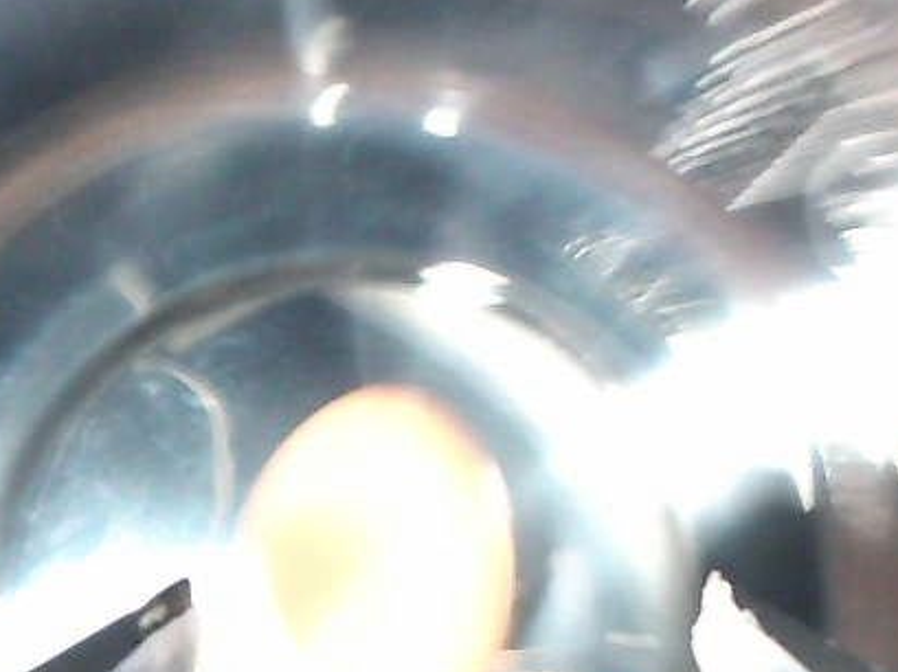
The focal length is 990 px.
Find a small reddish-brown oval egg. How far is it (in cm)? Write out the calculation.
Pixel: (376, 580)
Opposite edges: (248, 620), (514, 561)
Span in the image = sqrt((514 - 248)**2 + (620 - 561)**2) = 272 px
Real span ~ 5.6 cm
Distance = focal length * real span / span in the image = 990 * 5.6 / 272 = 20.4 cm
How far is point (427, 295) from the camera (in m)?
0.215
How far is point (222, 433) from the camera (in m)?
0.207
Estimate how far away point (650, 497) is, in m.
0.205
